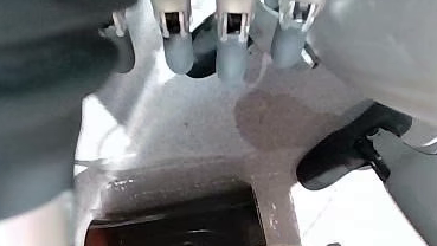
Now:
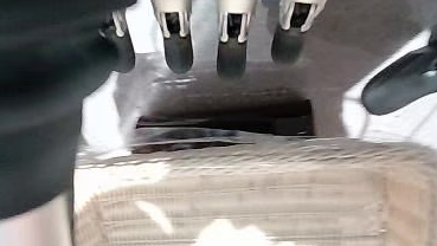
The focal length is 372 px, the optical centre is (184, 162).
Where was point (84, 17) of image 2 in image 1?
on the gripper
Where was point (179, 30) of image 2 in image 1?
on the gripper
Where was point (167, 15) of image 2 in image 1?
on the gripper
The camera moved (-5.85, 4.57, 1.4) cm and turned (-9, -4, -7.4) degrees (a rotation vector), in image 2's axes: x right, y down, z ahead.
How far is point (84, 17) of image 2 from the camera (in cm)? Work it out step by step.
Same point in image 1: it moves with the camera, so can't triangulate
Depth by eye ≈ 6.0 cm
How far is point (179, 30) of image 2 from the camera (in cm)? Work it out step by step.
Same point in image 1: it moves with the camera, so can't triangulate
Depth by eye ≈ 15.9 cm
